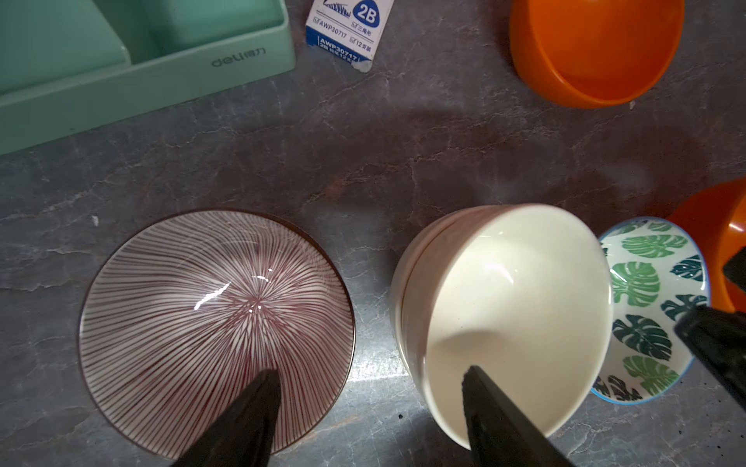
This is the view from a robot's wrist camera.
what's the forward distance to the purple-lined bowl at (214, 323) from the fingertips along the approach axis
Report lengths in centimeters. 5.3
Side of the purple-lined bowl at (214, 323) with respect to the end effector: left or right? left
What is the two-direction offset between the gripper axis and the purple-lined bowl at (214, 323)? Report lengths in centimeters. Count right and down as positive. (-9.2, 2.7)
